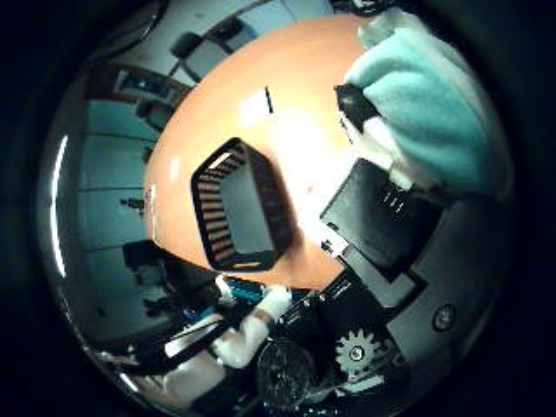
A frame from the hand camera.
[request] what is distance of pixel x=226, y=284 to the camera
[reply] It's roughly 119.0cm from the lens.
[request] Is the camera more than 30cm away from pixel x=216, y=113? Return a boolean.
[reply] true
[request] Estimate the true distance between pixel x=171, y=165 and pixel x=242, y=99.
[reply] About 84.8cm, straight-line.
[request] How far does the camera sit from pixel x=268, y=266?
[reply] It's roughly 29.4cm from the lens.
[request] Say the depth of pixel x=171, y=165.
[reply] Depth: 88.8cm.
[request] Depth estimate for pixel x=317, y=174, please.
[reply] Depth: 36.1cm.
